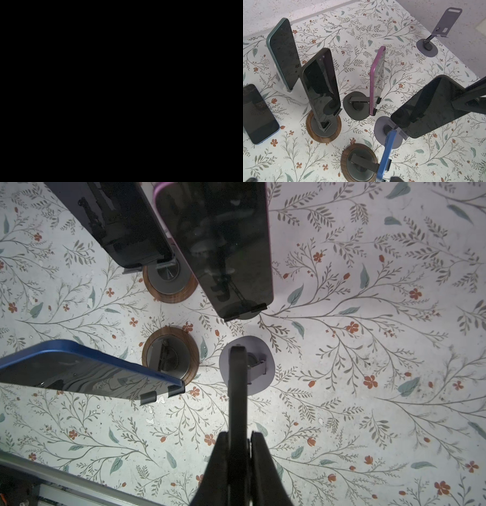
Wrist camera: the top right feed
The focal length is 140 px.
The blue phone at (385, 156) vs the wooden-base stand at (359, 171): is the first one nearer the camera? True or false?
True.
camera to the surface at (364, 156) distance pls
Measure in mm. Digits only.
353
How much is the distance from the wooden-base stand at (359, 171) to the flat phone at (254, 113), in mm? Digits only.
290
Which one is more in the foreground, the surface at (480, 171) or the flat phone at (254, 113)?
flat phone at (254, 113)
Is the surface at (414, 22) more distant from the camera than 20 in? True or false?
True.
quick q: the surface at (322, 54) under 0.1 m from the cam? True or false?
False.
